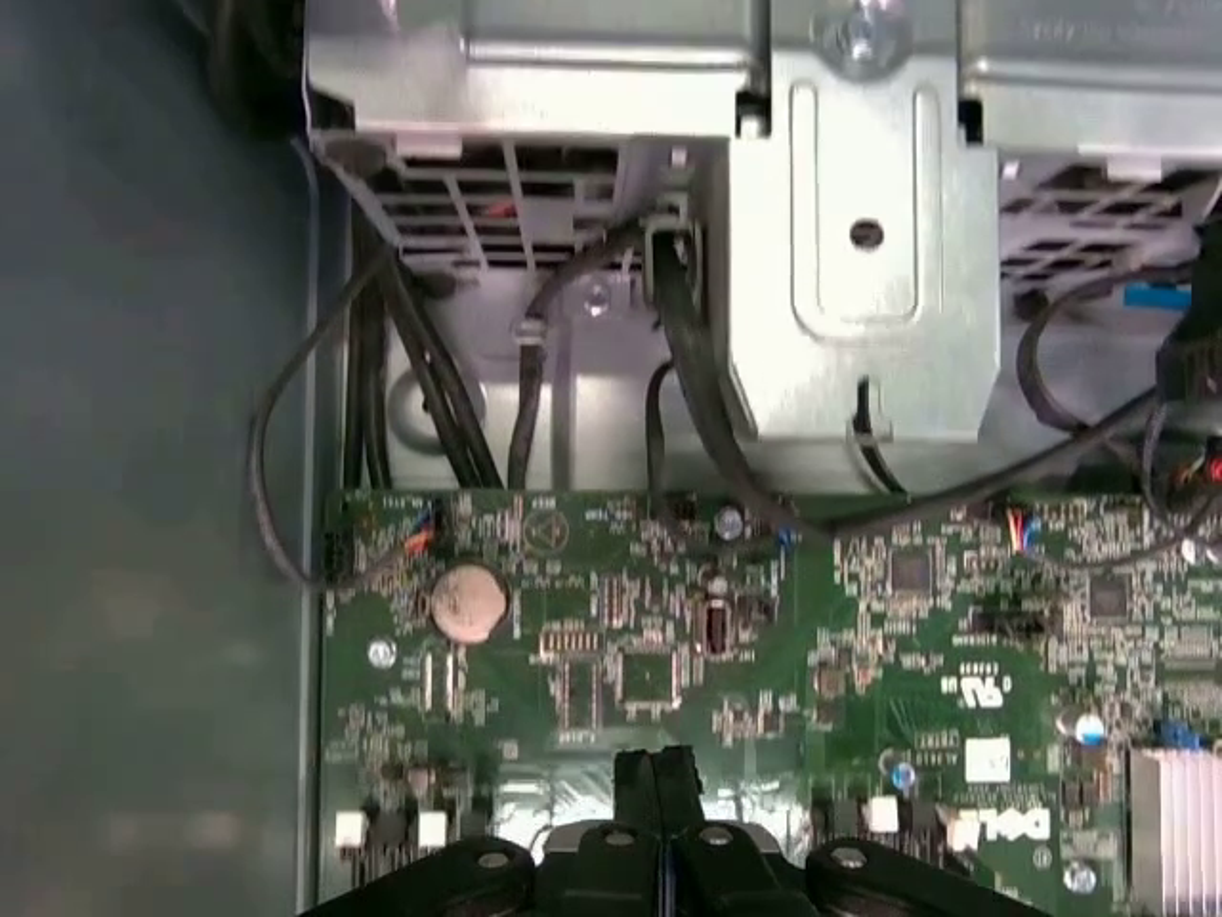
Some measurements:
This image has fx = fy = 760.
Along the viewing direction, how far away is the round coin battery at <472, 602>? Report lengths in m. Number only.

0.201

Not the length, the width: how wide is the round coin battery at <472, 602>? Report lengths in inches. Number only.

0.8

